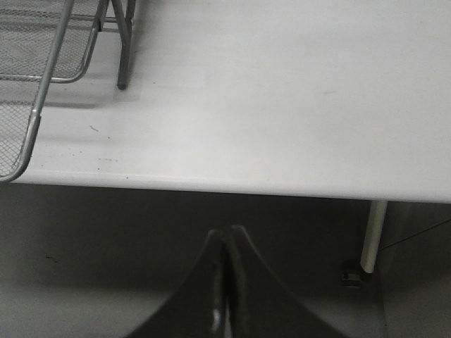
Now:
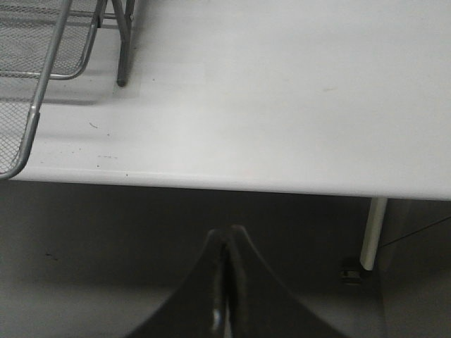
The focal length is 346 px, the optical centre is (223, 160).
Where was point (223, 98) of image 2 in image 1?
[223, 101]
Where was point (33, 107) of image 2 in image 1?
[34, 110]
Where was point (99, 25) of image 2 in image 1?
[100, 29]
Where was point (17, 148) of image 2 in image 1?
[18, 151]
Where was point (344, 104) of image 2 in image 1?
[343, 107]
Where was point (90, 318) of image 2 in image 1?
[90, 321]
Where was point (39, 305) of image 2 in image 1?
[39, 308]
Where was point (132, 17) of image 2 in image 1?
[132, 21]
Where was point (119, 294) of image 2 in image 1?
[119, 297]
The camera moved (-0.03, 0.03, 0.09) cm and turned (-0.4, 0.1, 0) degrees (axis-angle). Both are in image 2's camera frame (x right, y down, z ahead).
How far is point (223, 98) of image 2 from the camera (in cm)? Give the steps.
In image 1: (223, 101)
Lens distortion: small
With the camera's turn undone = (223, 101) rotated by (0.4, -0.1, 0) degrees = (222, 99)
Shift in x = 222 − 223 = -1 px, too small to triangulate
Depth by eye ≈ 40.6 cm
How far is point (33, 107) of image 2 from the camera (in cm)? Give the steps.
In image 1: (34, 110)
Lens distortion: small
With the camera's turn undone = (34, 110) rotated by (0.4, -0.1, 0) degrees = (33, 107)
Shift in x = 33 − 33 = 0 px, too small to triangulate
Depth by eye ≈ 24.8 cm
